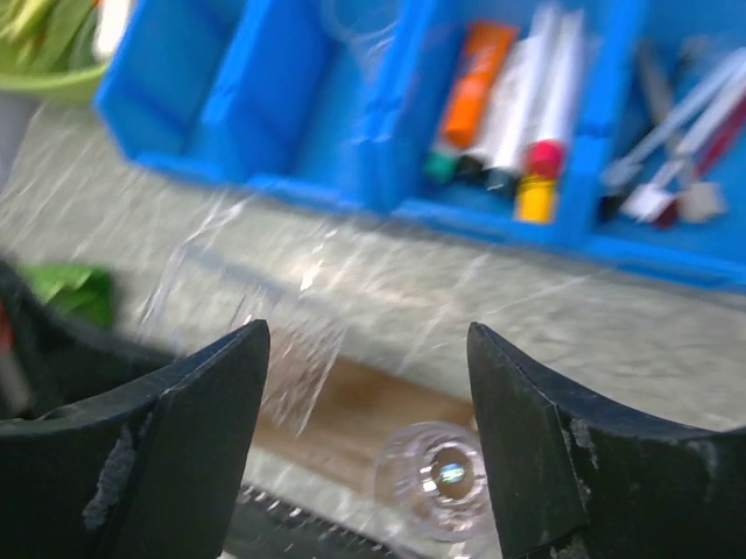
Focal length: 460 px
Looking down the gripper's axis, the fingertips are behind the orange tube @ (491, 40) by 37.3 cm.
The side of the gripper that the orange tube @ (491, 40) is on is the right.
